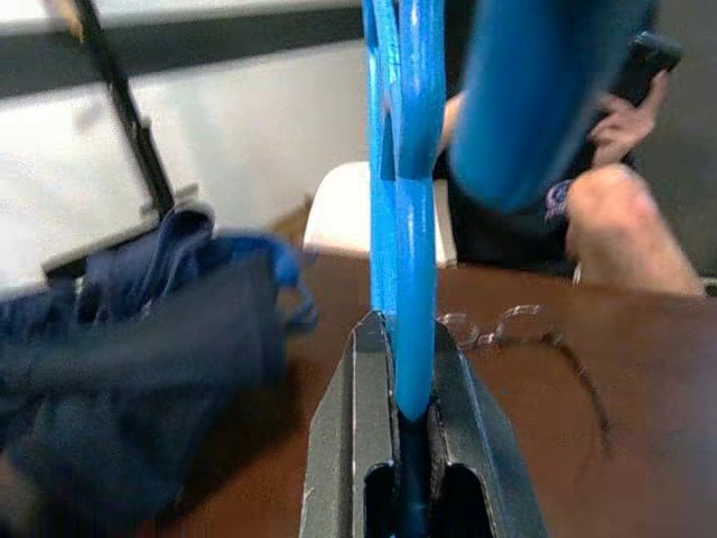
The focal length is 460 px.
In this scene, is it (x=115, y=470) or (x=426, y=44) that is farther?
(x=115, y=470)

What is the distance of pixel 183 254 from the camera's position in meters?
0.411

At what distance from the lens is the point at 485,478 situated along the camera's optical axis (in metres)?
0.062

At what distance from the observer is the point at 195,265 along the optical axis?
419 millimetres

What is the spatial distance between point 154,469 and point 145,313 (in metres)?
0.130

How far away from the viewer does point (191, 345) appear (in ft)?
1.075

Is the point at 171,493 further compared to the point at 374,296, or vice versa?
the point at 171,493

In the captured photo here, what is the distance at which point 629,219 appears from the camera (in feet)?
1.634

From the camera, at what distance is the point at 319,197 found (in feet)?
3.016

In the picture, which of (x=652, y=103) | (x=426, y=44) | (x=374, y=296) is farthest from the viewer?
(x=652, y=103)

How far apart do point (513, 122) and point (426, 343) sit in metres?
0.035

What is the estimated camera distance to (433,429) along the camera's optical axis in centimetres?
7.1

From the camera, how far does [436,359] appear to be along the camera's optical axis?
0.081 m

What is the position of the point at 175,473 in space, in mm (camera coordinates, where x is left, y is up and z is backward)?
(129, -146, -313)

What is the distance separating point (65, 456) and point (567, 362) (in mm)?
368

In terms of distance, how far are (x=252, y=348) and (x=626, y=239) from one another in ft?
1.376

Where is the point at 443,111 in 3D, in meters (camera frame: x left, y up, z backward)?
(-0.012, 0.023, -0.066)

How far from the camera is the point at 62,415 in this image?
11.13 inches

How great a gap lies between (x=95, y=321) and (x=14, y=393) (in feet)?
0.406

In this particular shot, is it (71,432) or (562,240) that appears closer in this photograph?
(71,432)

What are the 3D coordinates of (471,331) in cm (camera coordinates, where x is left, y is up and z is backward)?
(-10.9, -6.5, -44.1)

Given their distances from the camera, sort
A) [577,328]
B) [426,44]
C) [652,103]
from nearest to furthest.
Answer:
[426,44], [577,328], [652,103]

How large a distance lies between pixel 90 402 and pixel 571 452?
31.8 cm
